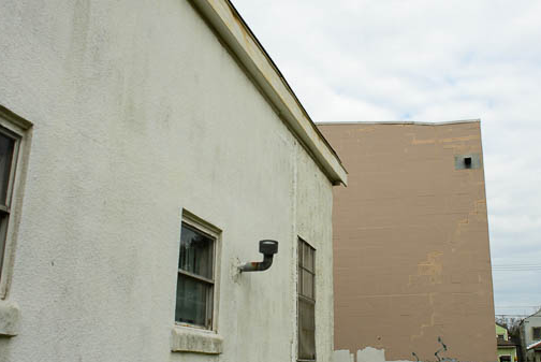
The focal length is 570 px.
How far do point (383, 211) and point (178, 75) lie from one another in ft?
30.8

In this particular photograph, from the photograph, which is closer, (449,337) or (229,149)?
(229,149)

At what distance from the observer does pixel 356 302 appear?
12.8m

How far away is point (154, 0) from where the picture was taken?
432cm

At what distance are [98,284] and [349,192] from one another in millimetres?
10556

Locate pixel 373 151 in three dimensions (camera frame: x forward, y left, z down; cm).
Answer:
(1367, -248, -70)

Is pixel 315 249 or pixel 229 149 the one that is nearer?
pixel 229 149

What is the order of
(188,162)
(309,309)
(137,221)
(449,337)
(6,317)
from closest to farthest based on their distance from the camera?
(6,317)
(137,221)
(188,162)
(309,309)
(449,337)

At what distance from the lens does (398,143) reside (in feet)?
44.2

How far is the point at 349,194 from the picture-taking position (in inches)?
534

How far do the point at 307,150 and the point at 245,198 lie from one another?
2.51 metres

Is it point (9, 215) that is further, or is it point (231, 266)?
point (231, 266)

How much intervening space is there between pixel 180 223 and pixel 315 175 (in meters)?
4.02

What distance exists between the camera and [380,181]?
528 inches

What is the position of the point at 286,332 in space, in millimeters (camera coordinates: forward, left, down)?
(6536, -181, 1748)

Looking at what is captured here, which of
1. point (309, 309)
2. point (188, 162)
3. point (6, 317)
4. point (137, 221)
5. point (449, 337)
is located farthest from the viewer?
point (449, 337)

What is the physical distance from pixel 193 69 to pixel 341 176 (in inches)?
191

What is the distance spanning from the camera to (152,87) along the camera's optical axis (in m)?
4.18

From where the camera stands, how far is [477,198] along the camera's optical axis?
1245cm

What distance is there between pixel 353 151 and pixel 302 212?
6.58 meters

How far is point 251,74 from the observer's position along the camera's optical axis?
6106 millimetres

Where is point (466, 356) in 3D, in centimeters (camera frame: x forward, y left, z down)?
(1166, -416, 372)

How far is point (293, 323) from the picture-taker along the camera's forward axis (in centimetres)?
680
